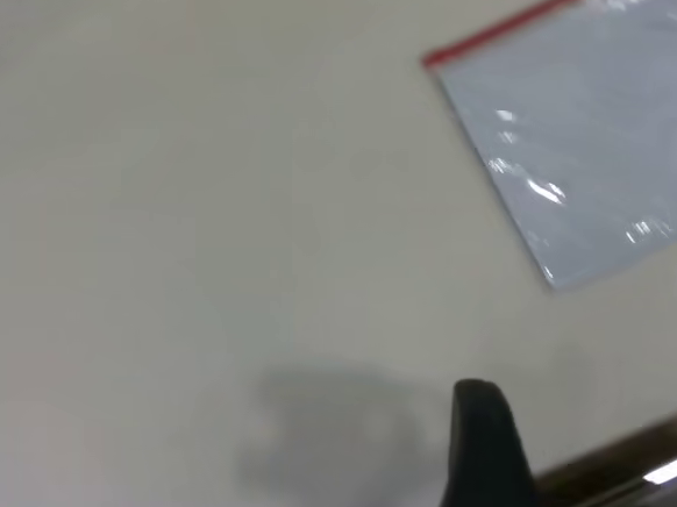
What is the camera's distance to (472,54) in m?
0.621

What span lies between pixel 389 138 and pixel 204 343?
0.769ft

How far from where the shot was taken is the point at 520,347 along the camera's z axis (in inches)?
23.06

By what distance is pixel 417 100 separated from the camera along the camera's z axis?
62.1 centimetres

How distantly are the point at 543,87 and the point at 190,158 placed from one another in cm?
30.9

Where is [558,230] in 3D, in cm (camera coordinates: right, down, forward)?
(18.4, -1.9, 59.5)

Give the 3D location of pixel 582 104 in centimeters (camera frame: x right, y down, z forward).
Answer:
(20.7, -12.7, 61.0)

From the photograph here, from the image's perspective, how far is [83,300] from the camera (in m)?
0.601

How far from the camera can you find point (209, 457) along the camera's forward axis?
0.578 meters

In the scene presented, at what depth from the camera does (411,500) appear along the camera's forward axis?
0.568 meters

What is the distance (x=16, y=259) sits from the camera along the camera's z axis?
1.996 ft

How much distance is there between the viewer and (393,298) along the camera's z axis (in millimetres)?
595

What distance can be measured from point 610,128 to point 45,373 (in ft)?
1.681

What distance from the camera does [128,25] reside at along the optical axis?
63.7 cm

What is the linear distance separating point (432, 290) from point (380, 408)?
10.7 cm

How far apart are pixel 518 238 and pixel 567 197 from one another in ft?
0.175

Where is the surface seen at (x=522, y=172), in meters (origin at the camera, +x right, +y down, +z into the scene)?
(0.156, -0.068, 0.603)

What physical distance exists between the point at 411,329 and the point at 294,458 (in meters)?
0.141
